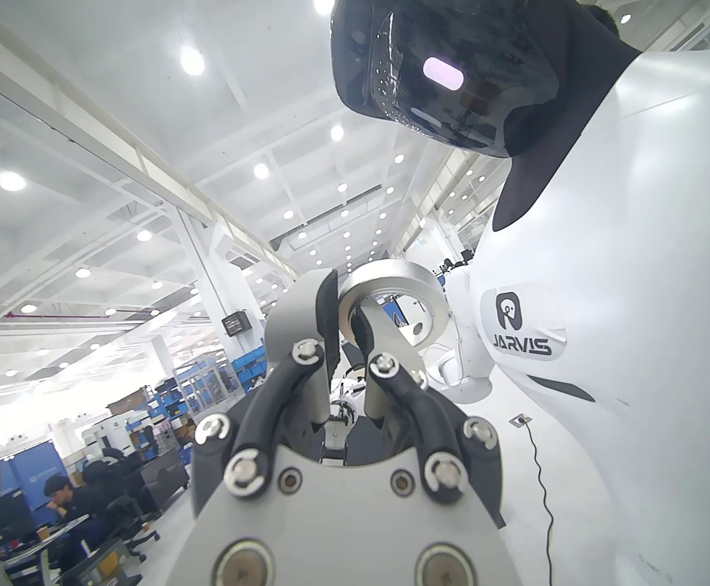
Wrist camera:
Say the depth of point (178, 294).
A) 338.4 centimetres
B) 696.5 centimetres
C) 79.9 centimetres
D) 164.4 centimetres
B)
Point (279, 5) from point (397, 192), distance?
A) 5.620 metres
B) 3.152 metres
A)
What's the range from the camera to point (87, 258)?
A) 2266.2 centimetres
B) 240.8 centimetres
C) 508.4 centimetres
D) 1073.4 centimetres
C)
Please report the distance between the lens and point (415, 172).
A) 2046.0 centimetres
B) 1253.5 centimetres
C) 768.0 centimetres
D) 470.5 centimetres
C)
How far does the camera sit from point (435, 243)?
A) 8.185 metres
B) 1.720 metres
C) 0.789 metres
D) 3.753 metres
A)
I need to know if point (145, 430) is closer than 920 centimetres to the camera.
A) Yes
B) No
A)
